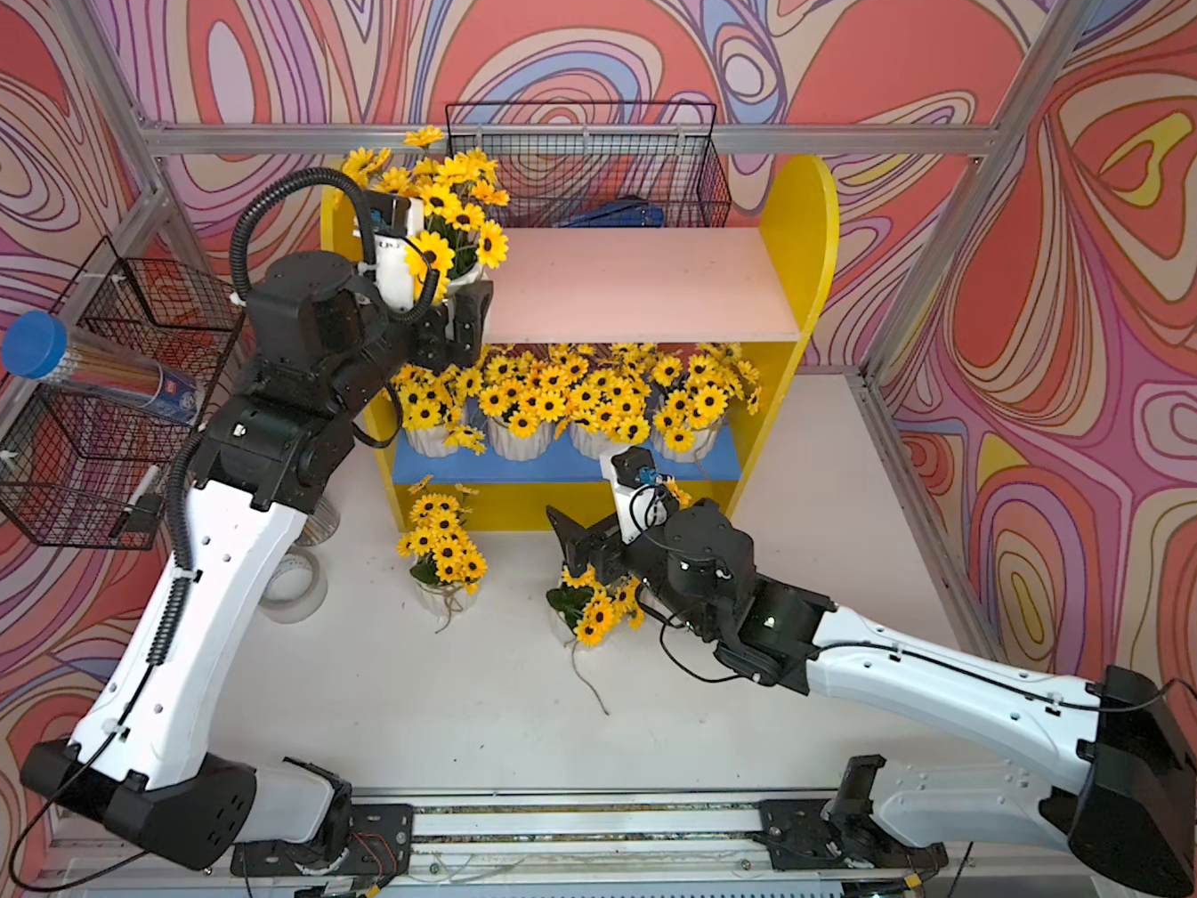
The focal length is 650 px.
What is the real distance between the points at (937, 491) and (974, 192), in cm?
46.8
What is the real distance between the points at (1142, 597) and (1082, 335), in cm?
30.7
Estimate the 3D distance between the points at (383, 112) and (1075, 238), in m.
0.905
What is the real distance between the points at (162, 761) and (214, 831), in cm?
8.4
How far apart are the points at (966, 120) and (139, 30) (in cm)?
110.1
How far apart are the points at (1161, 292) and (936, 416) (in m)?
0.407
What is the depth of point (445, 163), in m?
0.543
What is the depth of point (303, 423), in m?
0.435
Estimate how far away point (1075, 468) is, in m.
0.801
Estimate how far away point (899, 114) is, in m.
0.909
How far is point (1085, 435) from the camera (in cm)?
77.9
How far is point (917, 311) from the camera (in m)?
1.131
